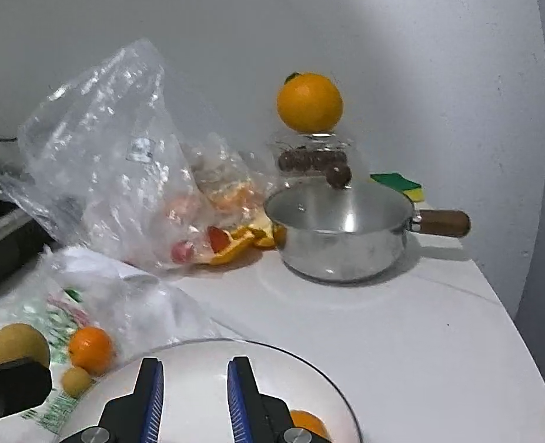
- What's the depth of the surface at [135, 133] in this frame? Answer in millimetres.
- 398 millimetres
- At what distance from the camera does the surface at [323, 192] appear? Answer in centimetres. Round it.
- 42 centimetres
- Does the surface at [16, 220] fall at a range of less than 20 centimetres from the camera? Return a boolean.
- false
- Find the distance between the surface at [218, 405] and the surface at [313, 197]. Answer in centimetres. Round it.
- 27 centimetres
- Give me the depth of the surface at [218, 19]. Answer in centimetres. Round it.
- 56 centimetres
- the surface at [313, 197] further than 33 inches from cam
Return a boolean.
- false
